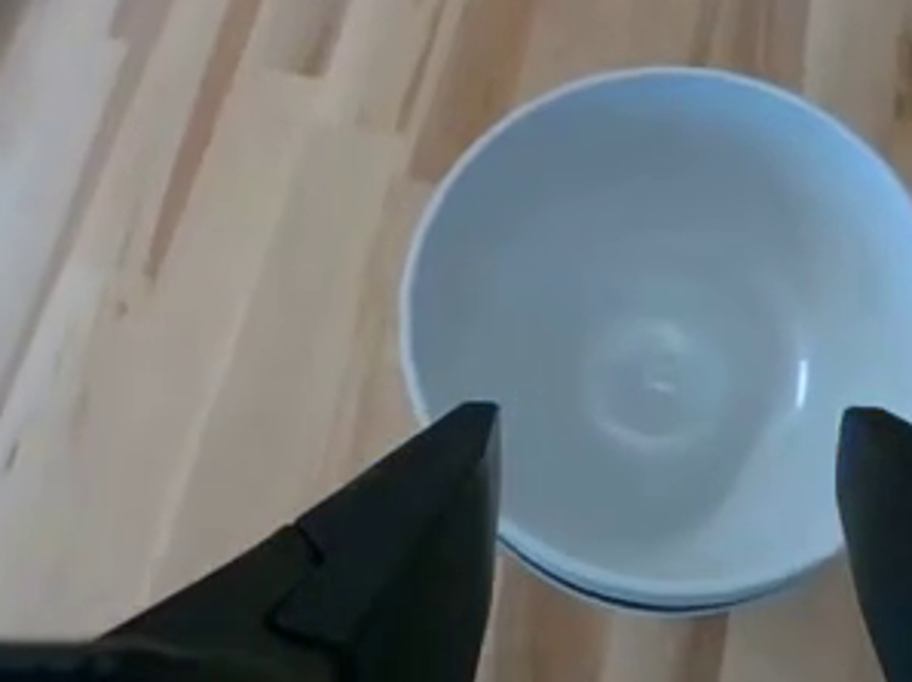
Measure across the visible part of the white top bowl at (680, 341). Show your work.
True span ≈ 15.5 cm
Edges: (526, 102), (833, 555)
Span in pixels = √((833 - 526)² + (555 - 102)²) = 547 px
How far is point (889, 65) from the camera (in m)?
0.472
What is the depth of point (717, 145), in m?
0.310
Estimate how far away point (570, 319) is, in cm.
32.9
